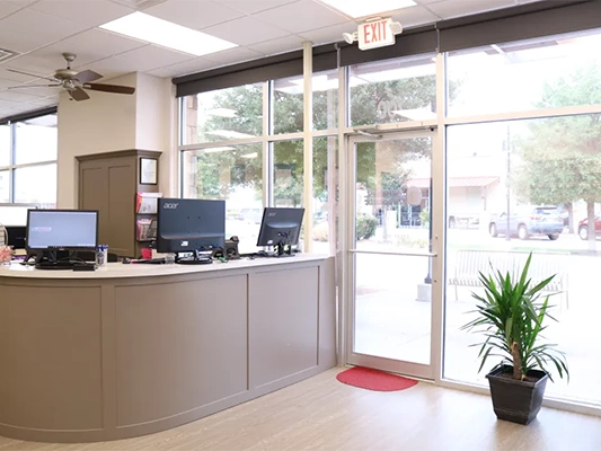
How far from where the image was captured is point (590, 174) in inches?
169

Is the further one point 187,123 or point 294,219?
point 187,123

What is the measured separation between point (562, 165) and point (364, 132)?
173cm

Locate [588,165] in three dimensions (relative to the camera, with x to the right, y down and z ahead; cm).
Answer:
(221, -46, 430)

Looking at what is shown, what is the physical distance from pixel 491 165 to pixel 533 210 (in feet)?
1.70

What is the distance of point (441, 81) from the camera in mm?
4864

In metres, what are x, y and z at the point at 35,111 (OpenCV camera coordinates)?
(-4.20, -1.81, 8.76)

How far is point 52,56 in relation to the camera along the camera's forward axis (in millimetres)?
5992

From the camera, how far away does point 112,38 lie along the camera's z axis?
537 cm

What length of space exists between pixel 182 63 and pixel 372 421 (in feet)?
14.2

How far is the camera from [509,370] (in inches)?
167

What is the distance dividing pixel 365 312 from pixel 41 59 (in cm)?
445

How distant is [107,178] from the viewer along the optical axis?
701 centimetres

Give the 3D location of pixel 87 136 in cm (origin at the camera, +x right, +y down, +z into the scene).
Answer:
(-280, -116, 727)

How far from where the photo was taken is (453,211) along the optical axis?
16.2 feet

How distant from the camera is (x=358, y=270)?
545cm

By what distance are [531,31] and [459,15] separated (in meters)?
0.61

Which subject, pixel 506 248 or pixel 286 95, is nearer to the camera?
pixel 506 248

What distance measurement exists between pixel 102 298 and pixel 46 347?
1.54ft

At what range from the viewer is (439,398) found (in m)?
4.53

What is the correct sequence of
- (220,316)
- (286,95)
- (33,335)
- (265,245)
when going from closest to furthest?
(33,335), (220,316), (265,245), (286,95)

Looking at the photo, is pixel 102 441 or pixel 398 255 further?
pixel 398 255

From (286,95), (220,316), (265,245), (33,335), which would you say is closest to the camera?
(33,335)
